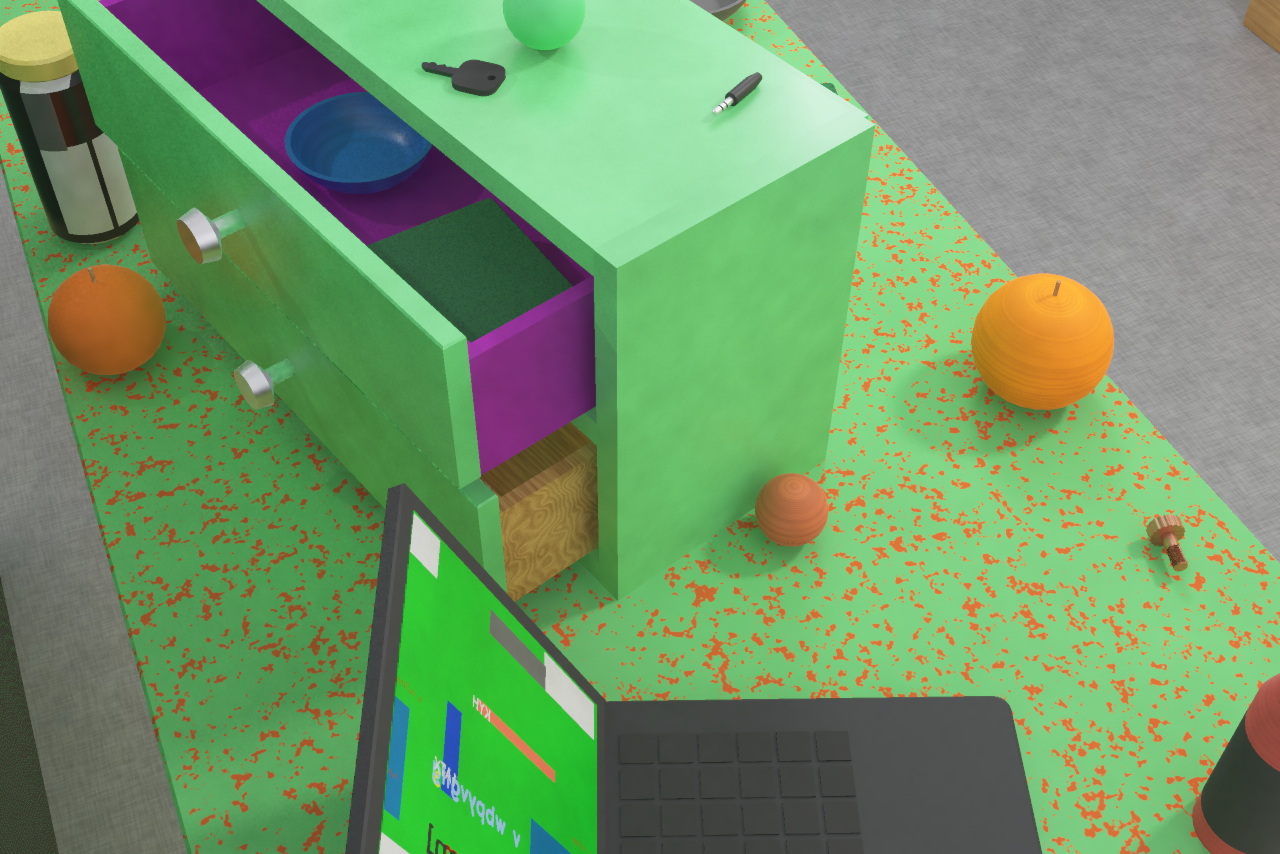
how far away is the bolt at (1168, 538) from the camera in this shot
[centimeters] 82.4
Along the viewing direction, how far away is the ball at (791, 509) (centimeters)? 80.7
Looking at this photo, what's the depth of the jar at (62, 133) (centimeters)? 92.7
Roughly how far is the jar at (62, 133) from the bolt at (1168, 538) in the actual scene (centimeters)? 68.8
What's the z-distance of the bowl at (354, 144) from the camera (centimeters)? 85.8
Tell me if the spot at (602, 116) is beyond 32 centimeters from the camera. Yes.
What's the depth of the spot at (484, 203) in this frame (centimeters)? 79.2
